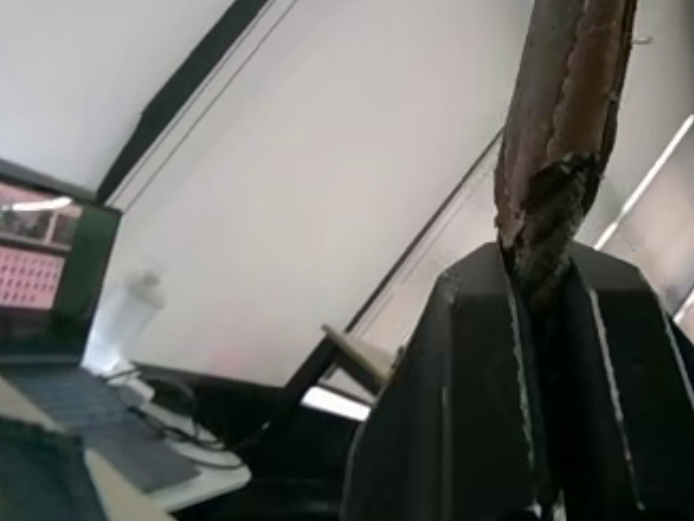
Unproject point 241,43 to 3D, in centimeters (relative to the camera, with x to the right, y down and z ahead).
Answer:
(-17.7, -37.2, 145.9)

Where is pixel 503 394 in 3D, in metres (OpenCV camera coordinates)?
(0.013, 0.011, 0.068)

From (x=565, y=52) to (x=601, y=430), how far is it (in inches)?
1.78

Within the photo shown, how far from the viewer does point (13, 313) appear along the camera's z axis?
111.2cm

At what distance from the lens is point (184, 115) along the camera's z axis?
1.463 meters

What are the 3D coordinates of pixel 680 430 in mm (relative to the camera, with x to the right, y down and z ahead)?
(26, 13, 63)

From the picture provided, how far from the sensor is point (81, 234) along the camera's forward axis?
1.195m

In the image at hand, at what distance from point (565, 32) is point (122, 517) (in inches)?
23.39

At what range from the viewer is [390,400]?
0.238 feet

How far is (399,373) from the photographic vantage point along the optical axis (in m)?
0.075

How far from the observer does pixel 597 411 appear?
2.61 inches

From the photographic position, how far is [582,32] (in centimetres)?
9.1

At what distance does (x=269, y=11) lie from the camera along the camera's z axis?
4.806 ft

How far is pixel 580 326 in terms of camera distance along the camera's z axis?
75 mm
